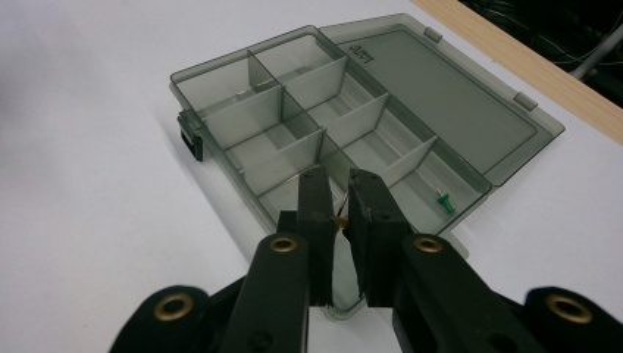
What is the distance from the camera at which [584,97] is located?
34.9cm

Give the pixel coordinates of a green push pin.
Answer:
(444, 200)

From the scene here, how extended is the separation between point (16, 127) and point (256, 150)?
18.0 cm

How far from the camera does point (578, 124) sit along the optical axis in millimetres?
298

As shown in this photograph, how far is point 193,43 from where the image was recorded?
1.017ft

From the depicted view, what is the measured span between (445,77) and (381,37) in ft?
0.249

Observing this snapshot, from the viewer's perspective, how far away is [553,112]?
303 mm

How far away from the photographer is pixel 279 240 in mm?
71

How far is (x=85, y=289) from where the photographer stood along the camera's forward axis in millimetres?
186

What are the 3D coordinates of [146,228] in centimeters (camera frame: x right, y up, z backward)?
(-10.8, -3.4, -20.8)

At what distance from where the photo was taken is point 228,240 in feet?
0.687

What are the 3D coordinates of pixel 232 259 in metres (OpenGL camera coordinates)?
(-0.050, -0.053, -0.203)

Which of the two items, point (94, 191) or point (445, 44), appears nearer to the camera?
point (94, 191)

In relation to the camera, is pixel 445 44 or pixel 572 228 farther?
pixel 445 44

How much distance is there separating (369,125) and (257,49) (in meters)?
0.108

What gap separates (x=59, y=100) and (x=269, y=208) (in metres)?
0.196

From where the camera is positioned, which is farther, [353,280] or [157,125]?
[157,125]

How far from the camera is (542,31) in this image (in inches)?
64.17

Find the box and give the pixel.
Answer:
(243, 112)
